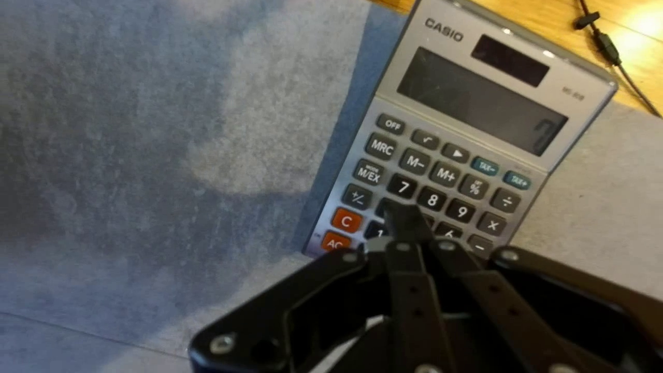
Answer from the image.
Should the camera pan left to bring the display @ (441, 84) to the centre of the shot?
no
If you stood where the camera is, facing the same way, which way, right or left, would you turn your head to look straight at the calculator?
right
